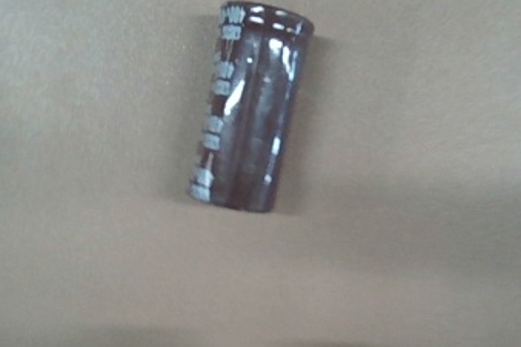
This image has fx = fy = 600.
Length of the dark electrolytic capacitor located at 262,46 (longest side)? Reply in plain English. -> The longest side of the dark electrolytic capacitor located at 262,46 is approximately 6.0 centimetres.
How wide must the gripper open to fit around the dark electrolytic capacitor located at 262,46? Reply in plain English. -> For the dark electrolytic capacitor located at 262,46, the width is 2.5 centimetres.
